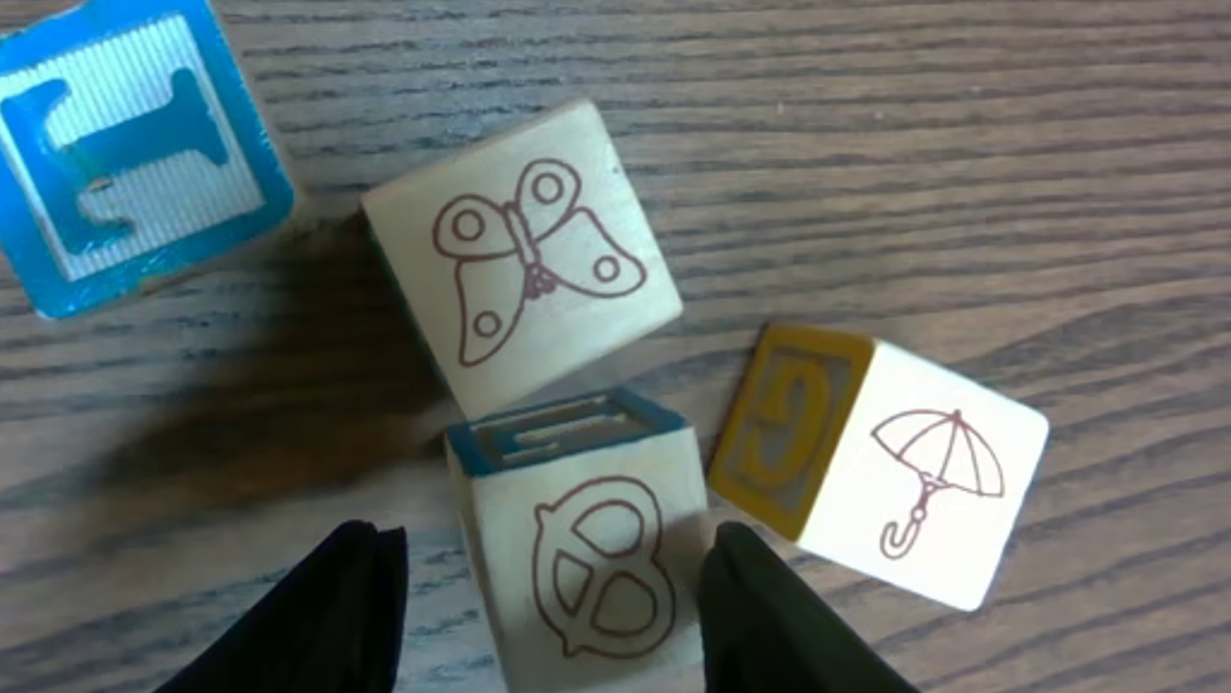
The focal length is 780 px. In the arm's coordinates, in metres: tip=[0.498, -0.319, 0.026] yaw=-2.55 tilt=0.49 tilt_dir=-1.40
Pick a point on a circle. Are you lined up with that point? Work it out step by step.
Circle: pixel (467, 224)
Where the gripper would land: (519, 566)
Gap right in the picture: about -0.007 m
Gap up in the picture: about 0.041 m
Picture right, in the arm's axes = (cos(yaw), sin(yaw)) = (cos(-2.55), sin(-2.55)) = (-0.830, -0.558)
Picture up, in the arm's axes = (-sin(yaw), cos(yaw)) = (0.558, -0.830)
Move = gap right * picture right + gap up * picture up = -0.007 * (-0.830, -0.558) + 0.041 * (0.558, -0.830) = (0.029, -0.030) m
New position = tip + move = (0.498, -0.319) + (0.029, -0.030) = (0.527, -0.349) m
Distance to move = sqrt(0.029^2 + (-0.030)^2) = 0.042 m
Lined up (within 0.02 m)? 0.042 >= 0.02, so no
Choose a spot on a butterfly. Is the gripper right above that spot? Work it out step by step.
Butterfly: pixel (527, 244)
Where the gripper would land: (519, 566)
Gap right in the picture: about 0.000 m
Gap up in the picture: about 0.039 m
Picture right, in the arm's axes = (cos(yaw), sin(yaw)) = (cos(-2.55), sin(-2.55)) = (-0.830, -0.558)
Picture up, in the arm's axes = (-sin(yaw), cos(yaw)) = (0.558, -0.830)
Move = gap right * picture right + gap up * picture up = 0.000 * (-0.830, -0.558) + 0.039 * (0.558, -0.830) = (0.022, -0.032) m
New position = tip + move = (0.498, -0.319) + (0.022, -0.032) = (0.520, -0.351) m
Distance to move = sqrt(0.022^2 + (-0.032)^2) = 0.039 m
Lined up (within 0.02 m)? 0.039 >= 0.02, so no
